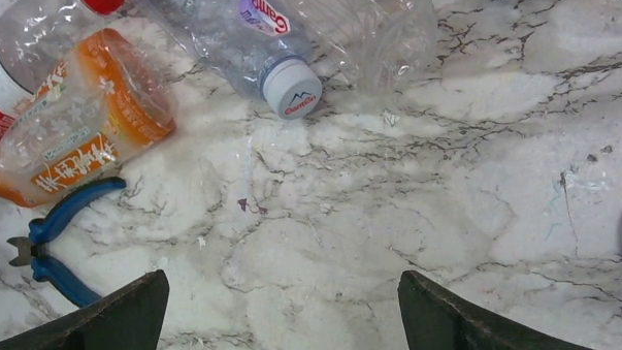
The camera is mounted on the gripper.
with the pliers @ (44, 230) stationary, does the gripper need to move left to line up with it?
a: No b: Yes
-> b
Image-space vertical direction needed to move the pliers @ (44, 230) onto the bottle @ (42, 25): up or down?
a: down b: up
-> b
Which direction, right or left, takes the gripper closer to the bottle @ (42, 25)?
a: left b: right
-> a
